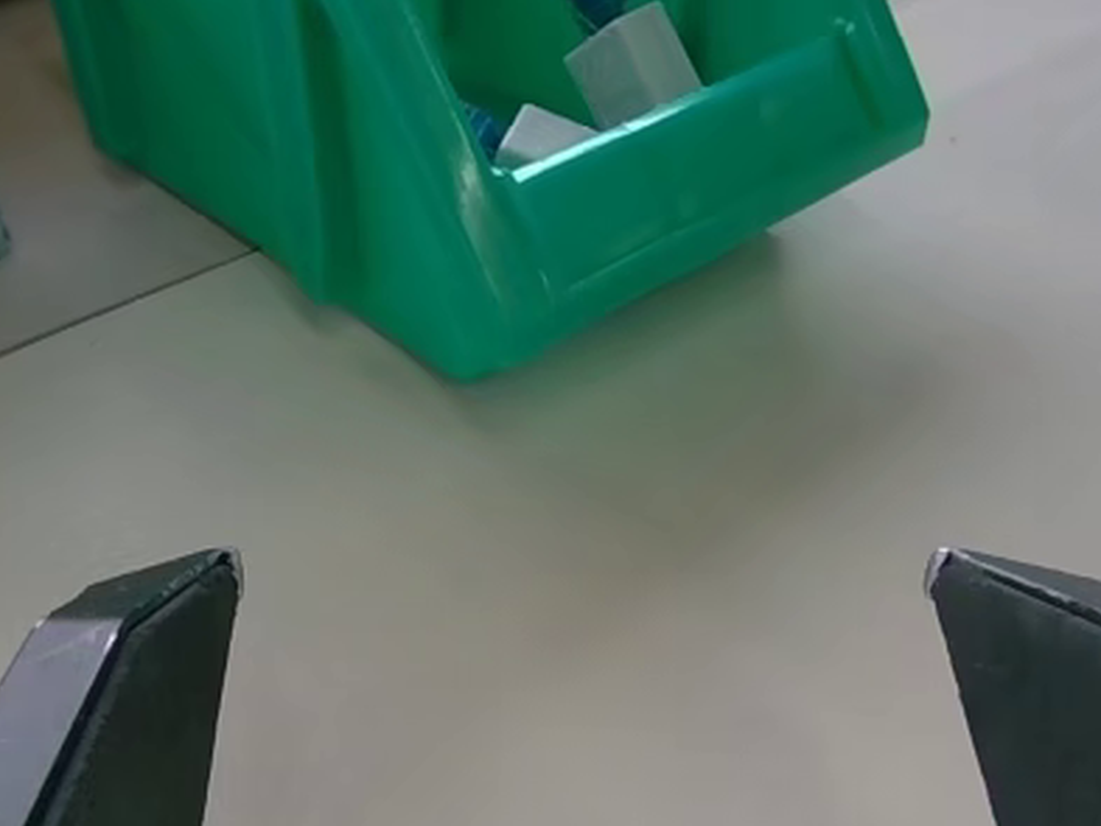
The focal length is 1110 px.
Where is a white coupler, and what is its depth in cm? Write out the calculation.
Pixel: (631, 63)
Endpoints: (582, 91), (679, 43)
Span in pixels = √((679 - 582)² + (91 - 43)²) = 108 px
True span ≈ 2.3 cm
Depth = focal length · true span / span in pixels = 1110 · 2.3 / 108 = 23.6 cm
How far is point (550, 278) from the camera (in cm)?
19.5
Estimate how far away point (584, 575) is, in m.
0.18
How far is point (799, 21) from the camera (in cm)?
22.7
